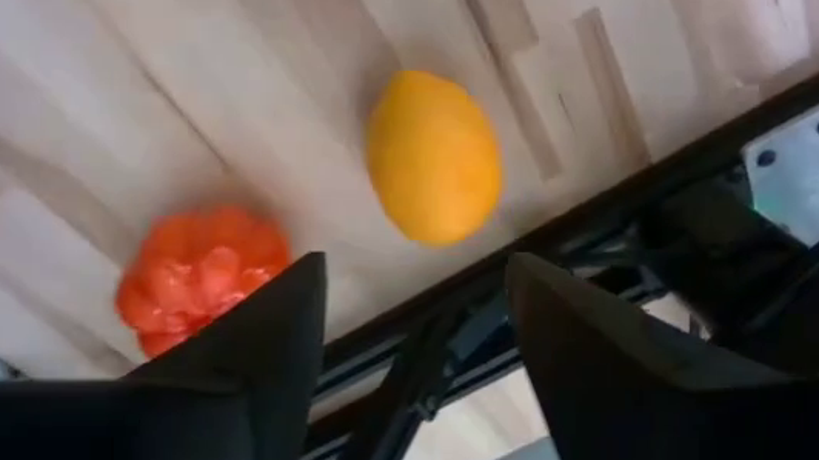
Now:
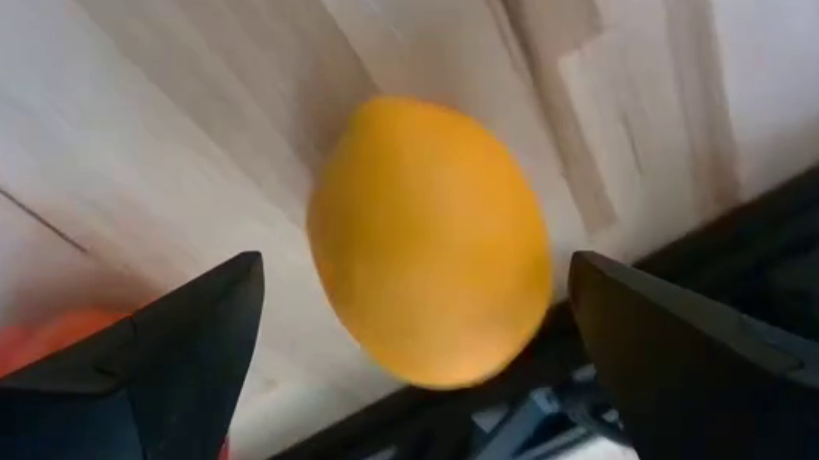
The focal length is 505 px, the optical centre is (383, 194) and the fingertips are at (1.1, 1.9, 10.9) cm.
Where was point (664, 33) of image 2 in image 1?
[577, 43]
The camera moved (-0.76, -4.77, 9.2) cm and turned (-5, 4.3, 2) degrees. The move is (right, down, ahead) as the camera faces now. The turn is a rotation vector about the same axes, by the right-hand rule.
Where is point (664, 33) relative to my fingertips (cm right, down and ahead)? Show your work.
Same point in image 1: (577, 43)
Lens distortion: small
Without the rotation = (577, 43) rotated by (5, -4.3, -2) degrees = (534, -8)
Parallax in x = 534 - 664 = -130 px
Pixels from centre = 534 - 383 = 151 px
Depth = (focal length * move right - pixels from centre * move ahead) / parallax = (505 * (-0.76) - 151 * 9.2) / (-130) = (-383.8 - 1389.2) / (-130) = -1773 / (-130) = 13.6 cm
Right of the camera = (x - centre x) * depth / focal length = (664 - 383) * 13.6 / 505 = 7.6 cm
Down from the camera = (y - centre y) * depth / focal length = (33 - 194) * 13.6 / 505 = -4.3 cm
From the fingertips = (right, down, depth) - fingertips = (7.6, -4.3, 13.6) - (1.1, 1.9, 10.9) = (6.5, -6.2, 2.7) cm
Between the fingers? no
